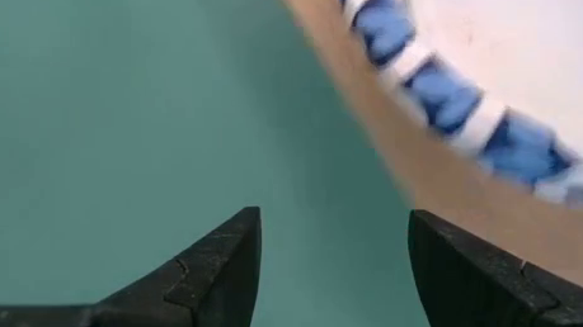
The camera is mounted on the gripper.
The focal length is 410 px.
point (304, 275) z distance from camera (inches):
11.6
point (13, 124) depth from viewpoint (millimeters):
365
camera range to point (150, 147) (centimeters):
34.7
